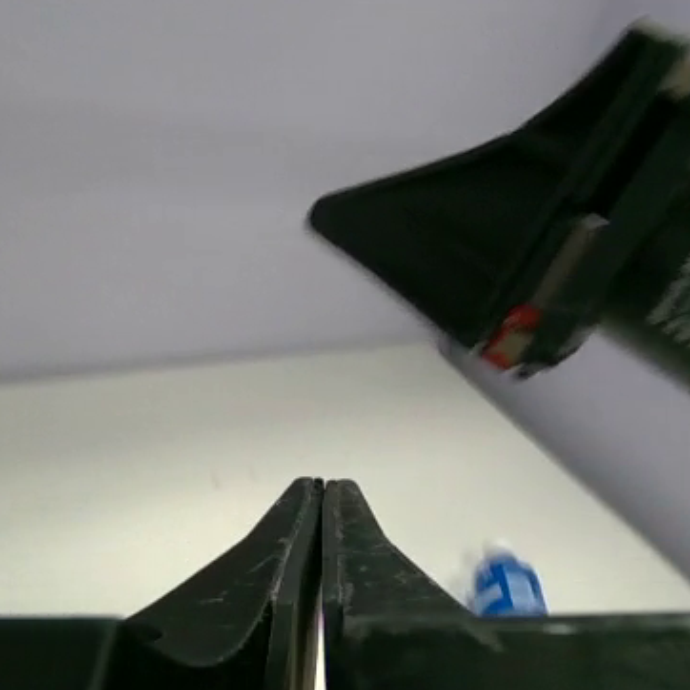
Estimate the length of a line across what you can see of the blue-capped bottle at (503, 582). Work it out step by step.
Real span ≈ 6.0 cm
Edge pixels: (473, 582), (540, 582)
Apparent span = 540 - 473 = 67 px
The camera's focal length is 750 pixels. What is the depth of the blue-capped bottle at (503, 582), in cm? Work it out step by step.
Distance = focal length * real span / apparent span = 750 * 6.0 / 67 = 67.2 cm
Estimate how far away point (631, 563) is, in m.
0.849
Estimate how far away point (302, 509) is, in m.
0.125
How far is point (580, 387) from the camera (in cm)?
98.8
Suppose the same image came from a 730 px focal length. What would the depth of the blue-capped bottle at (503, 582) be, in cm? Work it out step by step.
Distance = focal length * real span / apparent span = 730 * 6.0 / 67 = 65.4 cm
